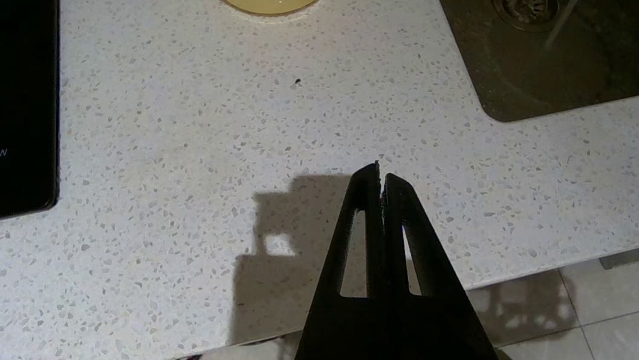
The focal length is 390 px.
Is the point at (553, 45) nearer the camera than the point at (14, 288), or is it the reverse? Answer: The point at (14, 288)
How much distance lies between the point at (141, 154) and the point at (622, 133), point to point in cm? Answer: 32.9 centimetres
The point at (9, 346) is how far from the camera in cm? Answer: 23.2 centimetres
Report the depth value at the point at (622, 133). Report lengths in cm. Answer: 26.0 centimetres
What's the depth to the point at (447, 36) in cm? Answer: 29.5 centimetres
